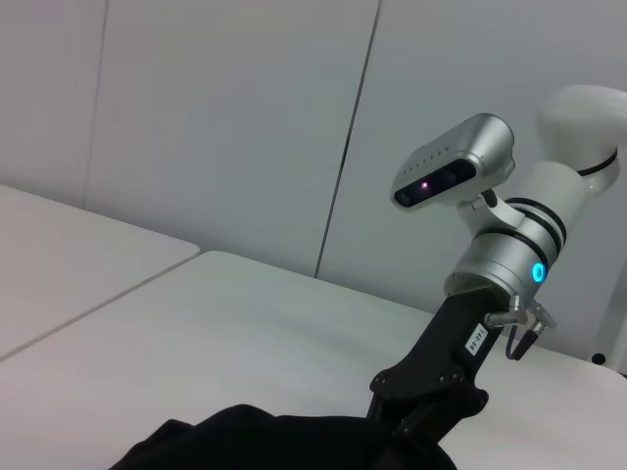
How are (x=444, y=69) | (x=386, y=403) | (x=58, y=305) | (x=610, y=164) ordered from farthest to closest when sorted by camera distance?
(x=444, y=69) → (x=58, y=305) → (x=610, y=164) → (x=386, y=403)

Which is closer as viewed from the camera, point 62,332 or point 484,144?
point 484,144

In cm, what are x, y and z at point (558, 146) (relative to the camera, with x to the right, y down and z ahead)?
(20.4, -7.5, 48.9)

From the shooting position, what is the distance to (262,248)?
879 mm

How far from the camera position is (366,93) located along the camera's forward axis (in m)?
0.796

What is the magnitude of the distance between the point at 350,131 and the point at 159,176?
0.294m

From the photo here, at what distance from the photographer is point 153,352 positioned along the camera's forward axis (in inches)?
21.76

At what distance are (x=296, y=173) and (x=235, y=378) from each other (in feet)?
1.233

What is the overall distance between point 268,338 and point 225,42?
42.6 cm

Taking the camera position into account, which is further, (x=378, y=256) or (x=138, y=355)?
(x=378, y=256)

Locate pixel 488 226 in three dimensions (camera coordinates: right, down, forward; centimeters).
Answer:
(13.8, -0.9, 45.4)

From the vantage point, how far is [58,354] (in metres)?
0.513

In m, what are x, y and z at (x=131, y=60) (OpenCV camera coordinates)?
(-0.249, -0.254, 0.856)

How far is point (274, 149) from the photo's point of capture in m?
0.842

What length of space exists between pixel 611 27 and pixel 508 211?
409mm

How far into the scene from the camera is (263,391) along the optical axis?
0.529m

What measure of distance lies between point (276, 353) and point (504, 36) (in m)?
0.478

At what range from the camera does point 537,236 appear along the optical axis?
441mm

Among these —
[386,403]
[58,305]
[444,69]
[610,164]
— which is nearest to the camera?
[386,403]

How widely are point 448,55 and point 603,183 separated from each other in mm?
336

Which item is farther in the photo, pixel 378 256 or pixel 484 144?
pixel 378 256

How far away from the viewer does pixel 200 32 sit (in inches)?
32.52

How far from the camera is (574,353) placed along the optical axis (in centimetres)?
80.4
